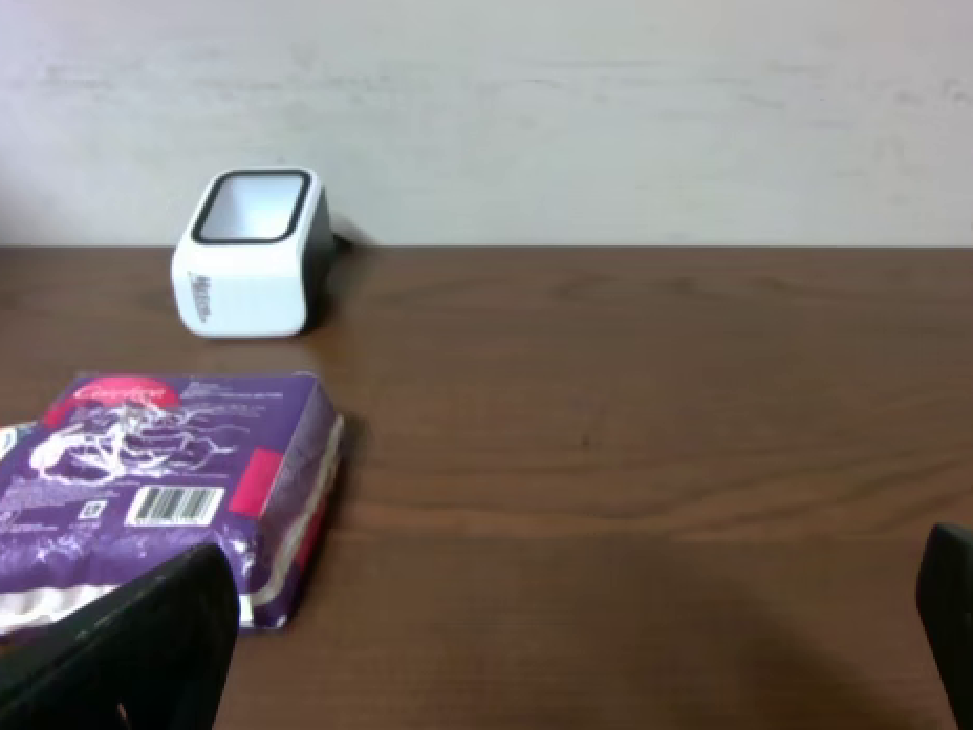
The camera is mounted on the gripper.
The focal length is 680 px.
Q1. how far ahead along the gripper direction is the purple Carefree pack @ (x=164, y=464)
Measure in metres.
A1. 0.156 metres

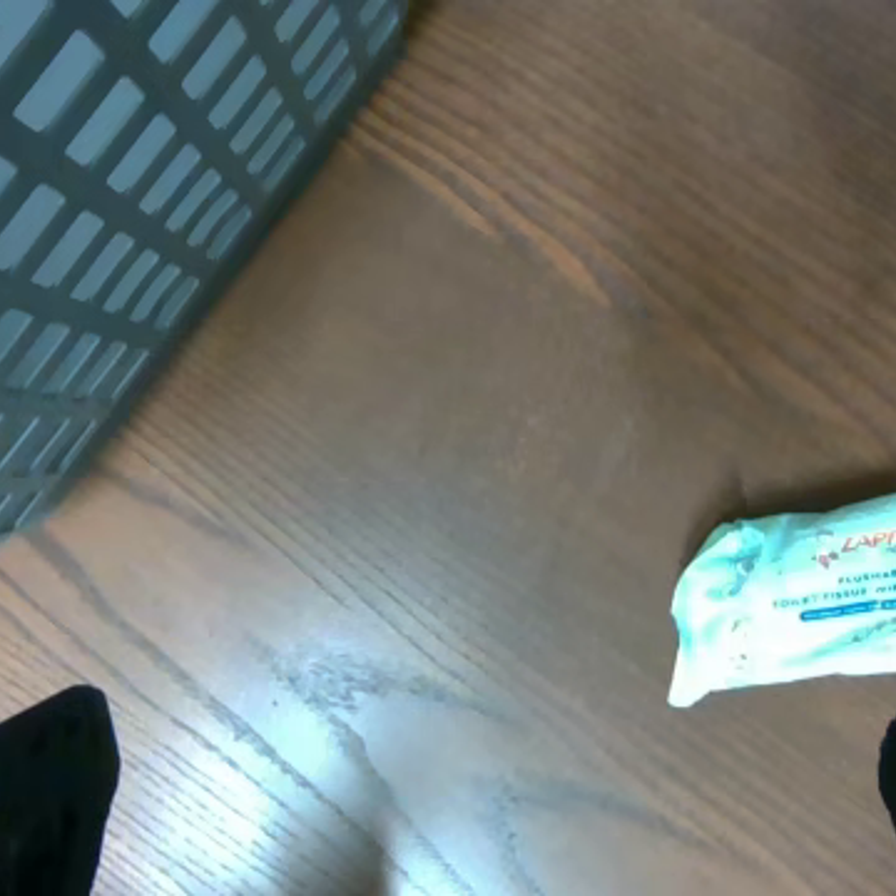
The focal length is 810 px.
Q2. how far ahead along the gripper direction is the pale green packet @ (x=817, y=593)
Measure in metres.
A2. 0.196 metres

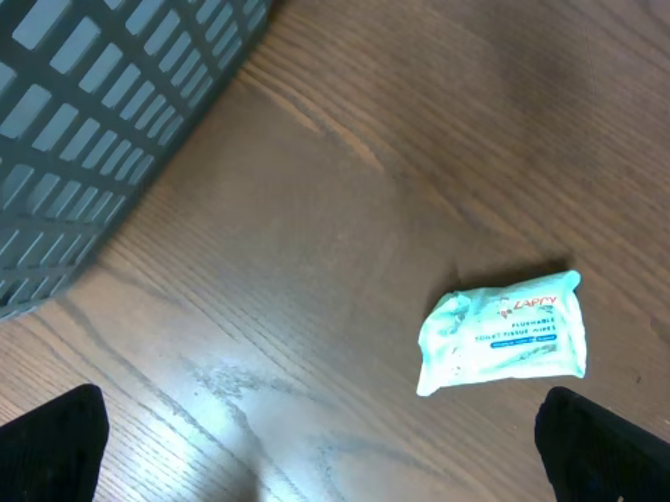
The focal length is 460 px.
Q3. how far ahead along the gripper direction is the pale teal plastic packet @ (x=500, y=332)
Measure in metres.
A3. 0.206 metres

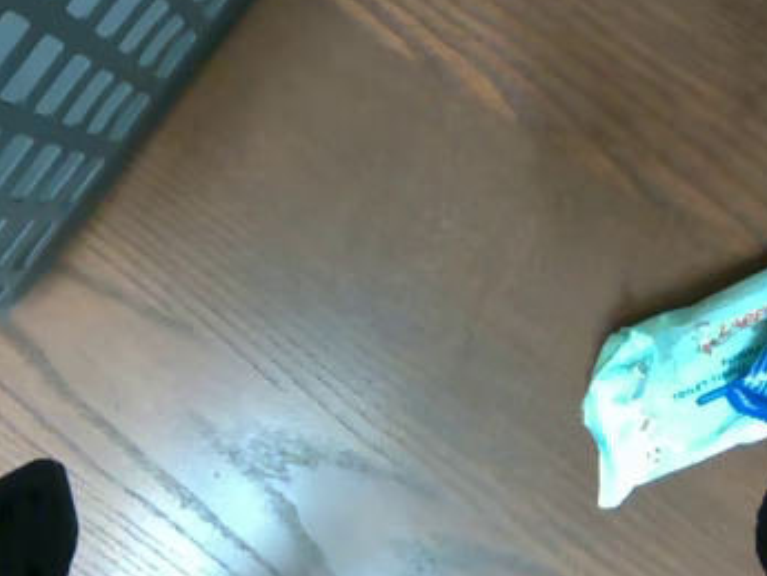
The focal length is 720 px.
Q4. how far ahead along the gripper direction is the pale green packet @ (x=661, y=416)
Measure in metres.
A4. 0.189 metres

